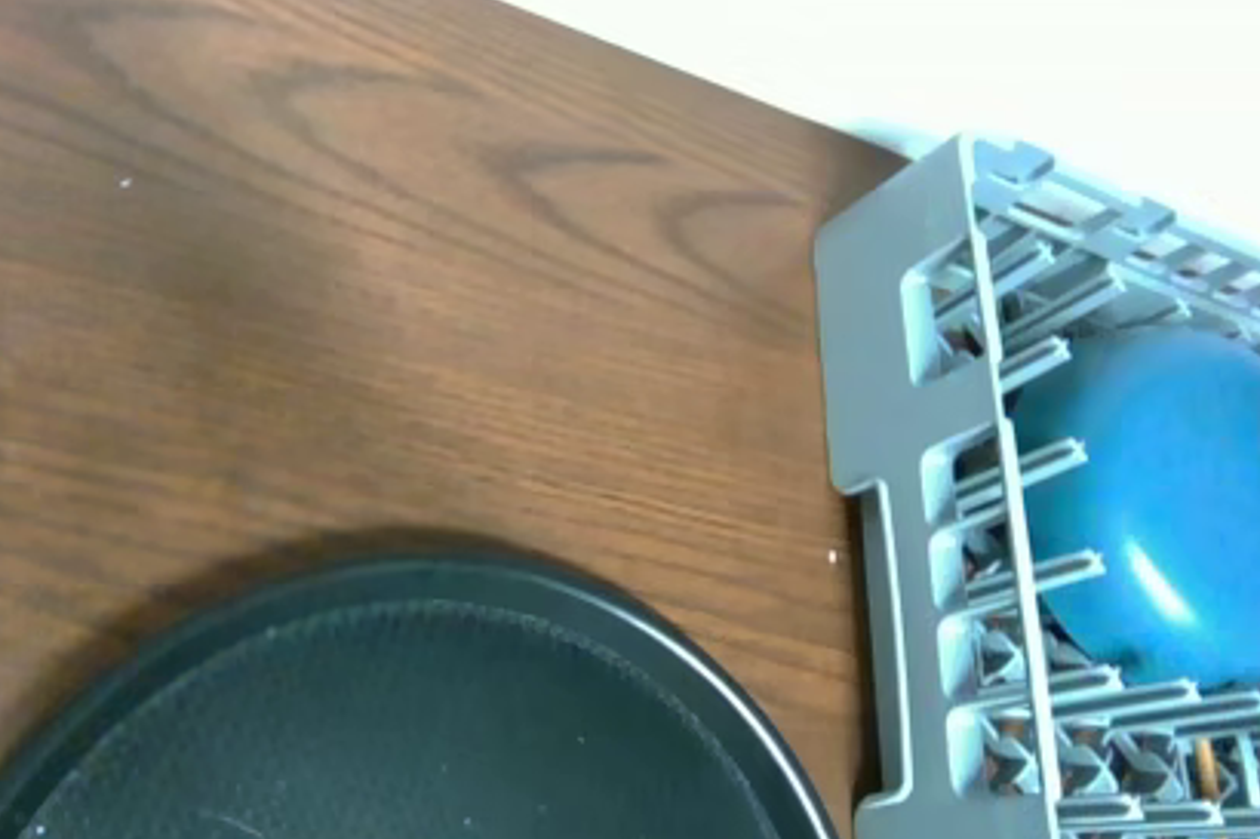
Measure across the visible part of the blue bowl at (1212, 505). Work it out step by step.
True span: about 17.5 cm
Opposite edges: (1164, 330), (1217, 683)
Apparent span = sqrt((1217 - 1164)^2 + (683 - 330)^2) = 357 px
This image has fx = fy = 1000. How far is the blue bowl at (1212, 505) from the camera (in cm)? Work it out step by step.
Depth = focal length * true span / apparent span = 1000 * 17.5 / 357 = 49.0 cm
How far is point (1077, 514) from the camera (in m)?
0.46
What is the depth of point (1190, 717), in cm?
52.1
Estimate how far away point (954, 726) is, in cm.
41.7
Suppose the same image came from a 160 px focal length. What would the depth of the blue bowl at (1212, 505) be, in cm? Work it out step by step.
Depth = focal length * true span / apparent span = 160 * 17.5 / 357 = 7.8 cm
